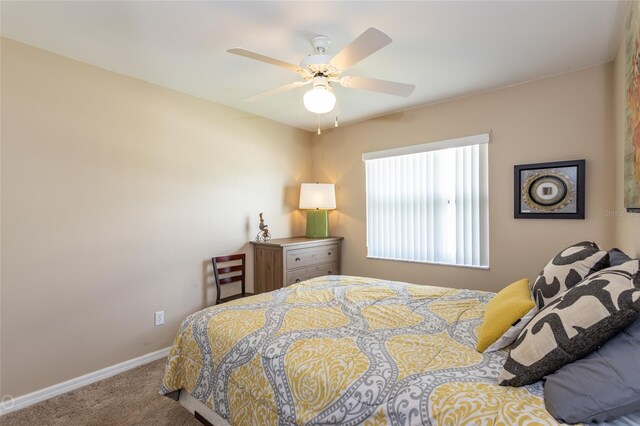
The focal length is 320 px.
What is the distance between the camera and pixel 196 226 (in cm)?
322

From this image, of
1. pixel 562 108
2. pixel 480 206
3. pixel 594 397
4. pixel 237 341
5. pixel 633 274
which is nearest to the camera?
pixel 594 397

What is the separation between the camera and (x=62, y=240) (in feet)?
7.83

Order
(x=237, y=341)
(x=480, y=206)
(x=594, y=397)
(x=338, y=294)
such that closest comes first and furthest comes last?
(x=594, y=397)
(x=237, y=341)
(x=338, y=294)
(x=480, y=206)

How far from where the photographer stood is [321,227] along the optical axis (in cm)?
410

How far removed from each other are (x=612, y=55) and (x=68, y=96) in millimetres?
4048

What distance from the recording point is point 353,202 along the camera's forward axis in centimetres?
415

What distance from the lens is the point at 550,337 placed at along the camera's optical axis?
1.08 metres

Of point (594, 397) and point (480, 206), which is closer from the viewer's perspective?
point (594, 397)

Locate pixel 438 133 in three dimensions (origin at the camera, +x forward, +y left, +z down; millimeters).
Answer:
(3418, -1247, -837)

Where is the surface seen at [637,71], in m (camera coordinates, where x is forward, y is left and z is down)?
(1.56, -1.53, -0.68)

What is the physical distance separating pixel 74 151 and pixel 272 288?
84.6 inches

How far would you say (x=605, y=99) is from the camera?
2537 millimetres

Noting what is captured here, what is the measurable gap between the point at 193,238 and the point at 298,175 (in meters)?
1.68

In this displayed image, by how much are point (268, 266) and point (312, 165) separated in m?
1.67

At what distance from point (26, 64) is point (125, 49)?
25.9 inches

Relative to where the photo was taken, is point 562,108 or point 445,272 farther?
point 445,272

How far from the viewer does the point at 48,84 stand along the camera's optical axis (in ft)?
7.63

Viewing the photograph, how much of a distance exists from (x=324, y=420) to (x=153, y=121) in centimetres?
277

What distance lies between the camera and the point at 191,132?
3178 millimetres

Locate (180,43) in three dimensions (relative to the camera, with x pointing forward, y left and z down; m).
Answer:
(2.19, 0.94, -1.14)

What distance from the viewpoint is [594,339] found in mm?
1005

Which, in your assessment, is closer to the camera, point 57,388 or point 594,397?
point 594,397
